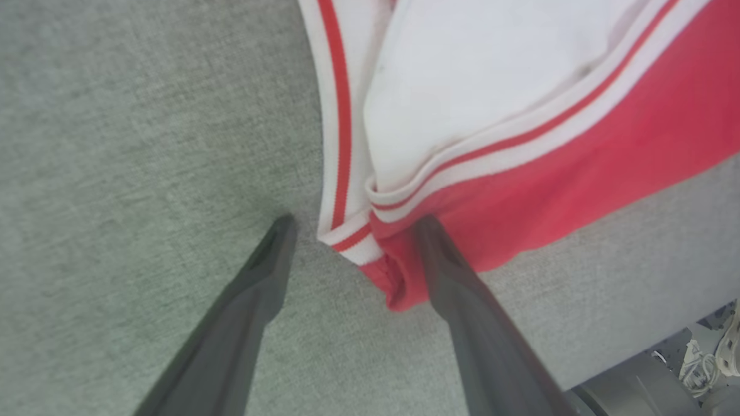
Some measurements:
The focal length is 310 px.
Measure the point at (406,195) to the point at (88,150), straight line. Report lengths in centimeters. Estimated: 8.7 cm.
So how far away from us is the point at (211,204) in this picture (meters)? Looks like 0.088 m.
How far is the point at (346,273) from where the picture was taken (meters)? 0.104 m.
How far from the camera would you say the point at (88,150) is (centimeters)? That's 7.9 cm.
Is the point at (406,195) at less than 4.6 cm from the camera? No.
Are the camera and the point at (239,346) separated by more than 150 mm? No.
